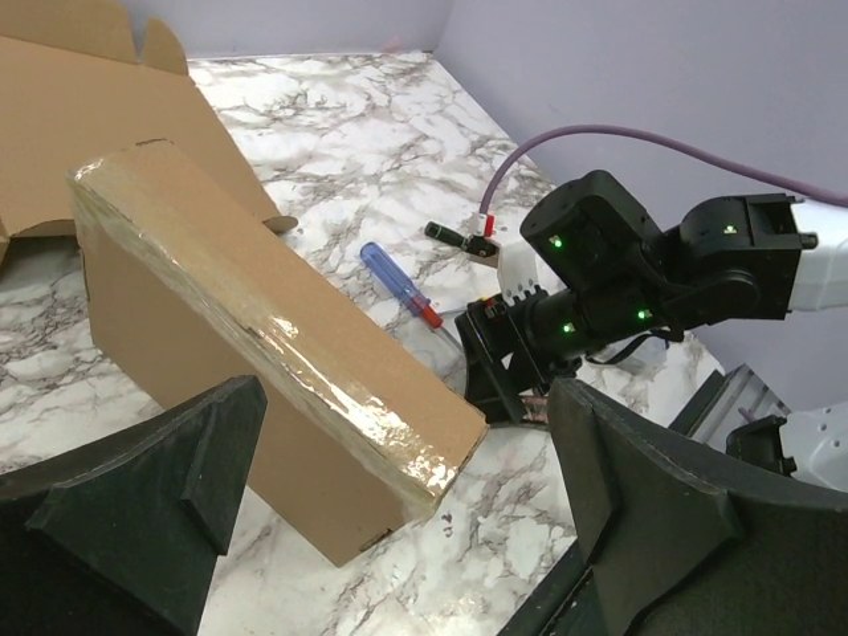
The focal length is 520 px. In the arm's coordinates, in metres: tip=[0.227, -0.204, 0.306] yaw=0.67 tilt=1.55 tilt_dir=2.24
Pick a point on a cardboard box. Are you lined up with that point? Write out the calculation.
Cardboard box: pixel (202, 298)
Spot straight below the gripper: (252, 593)
Offset right in the picture ≈ -0.073 m
Offset up in the picture ≈ 0.098 m
Picture right, in the arm's axes = (cos(yaw), sin(yaw)) = (cos(0.67), sin(0.67)) = (0.784, 0.621)
Picture up, in the arm's axes = (-sin(yaw), cos(yaw)) = (-0.621, 0.784)
Move = offset right * picture right + offset up * picture up = -0.073 * (0.784, 0.621) + 0.098 * (-0.621, 0.784) = (-0.118, 0.031) m
New position = tip + move = (0.227, -0.204) + (-0.118, 0.031) = (0.109, -0.173) m
Length of the move = sqrt((-0.118)^2 + 0.031^2) = 0.122 m
Lined up (within 0.02 m)? 0.122 >= 0.02, so no
